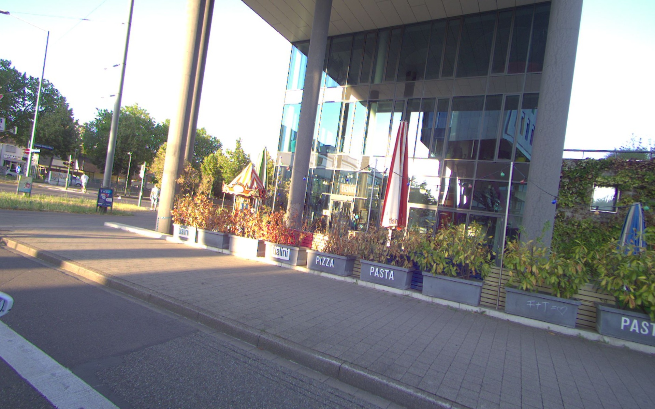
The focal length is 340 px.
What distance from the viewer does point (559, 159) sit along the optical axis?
23.8 ft

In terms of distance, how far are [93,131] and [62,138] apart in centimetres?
1152

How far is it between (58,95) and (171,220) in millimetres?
62388

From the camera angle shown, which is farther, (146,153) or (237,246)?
(146,153)

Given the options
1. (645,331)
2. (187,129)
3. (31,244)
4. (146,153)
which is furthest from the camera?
(146,153)

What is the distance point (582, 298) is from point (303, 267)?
207 inches

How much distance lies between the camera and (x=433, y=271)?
6.21m

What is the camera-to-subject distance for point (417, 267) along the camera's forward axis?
6870 mm

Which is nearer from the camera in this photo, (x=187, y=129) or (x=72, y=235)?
(x=72, y=235)

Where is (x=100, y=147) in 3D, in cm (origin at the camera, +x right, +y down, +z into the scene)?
(-3890, -1093, 5731)

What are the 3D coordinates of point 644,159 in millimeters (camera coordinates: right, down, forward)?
(14344, -2365, 15292)

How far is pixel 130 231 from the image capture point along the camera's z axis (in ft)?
36.5

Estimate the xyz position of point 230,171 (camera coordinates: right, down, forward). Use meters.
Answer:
(-9.01, -3.72, 30.77)

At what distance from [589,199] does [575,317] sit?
1428 cm

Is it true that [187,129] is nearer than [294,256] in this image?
No

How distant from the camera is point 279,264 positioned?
802cm

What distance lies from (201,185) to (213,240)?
3471 mm

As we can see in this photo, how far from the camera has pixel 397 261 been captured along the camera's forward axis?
6.88m

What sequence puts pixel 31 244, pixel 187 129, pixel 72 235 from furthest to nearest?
pixel 187 129 > pixel 72 235 > pixel 31 244

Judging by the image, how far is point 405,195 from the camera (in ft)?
34.7

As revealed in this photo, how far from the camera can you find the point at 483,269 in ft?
19.7

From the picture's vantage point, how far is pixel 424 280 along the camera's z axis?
6785 millimetres

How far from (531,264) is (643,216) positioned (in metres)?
11.0
